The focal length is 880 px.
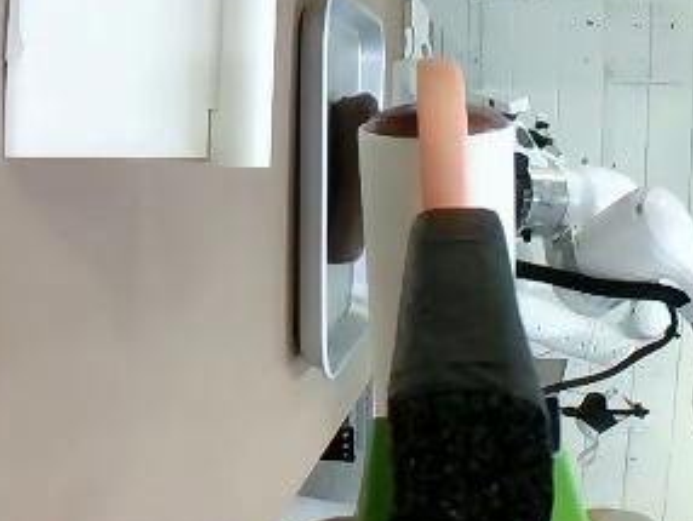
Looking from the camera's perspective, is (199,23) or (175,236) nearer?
(199,23)

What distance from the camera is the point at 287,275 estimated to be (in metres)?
0.748

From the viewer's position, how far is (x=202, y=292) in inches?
21.68

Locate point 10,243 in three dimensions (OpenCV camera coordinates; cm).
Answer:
(-13.4, -0.5, 33.5)

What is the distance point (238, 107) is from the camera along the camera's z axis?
13.98 inches

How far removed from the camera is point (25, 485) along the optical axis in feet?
1.148

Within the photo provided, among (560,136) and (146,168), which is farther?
(560,136)

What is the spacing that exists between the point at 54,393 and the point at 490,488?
30.9 centimetres

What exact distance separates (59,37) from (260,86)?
0.283 feet

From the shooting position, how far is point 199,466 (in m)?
0.560

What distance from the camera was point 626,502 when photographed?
12.278ft

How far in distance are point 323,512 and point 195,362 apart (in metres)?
0.585

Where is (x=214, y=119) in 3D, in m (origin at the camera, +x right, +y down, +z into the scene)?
(-0.055, -0.058, 0.359)

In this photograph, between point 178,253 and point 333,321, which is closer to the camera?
point 178,253

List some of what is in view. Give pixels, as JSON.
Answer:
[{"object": "roller", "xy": [403, 221]}]

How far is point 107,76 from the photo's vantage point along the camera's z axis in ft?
1.109

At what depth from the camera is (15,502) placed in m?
0.342

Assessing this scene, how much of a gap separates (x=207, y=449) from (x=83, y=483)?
17.3 cm
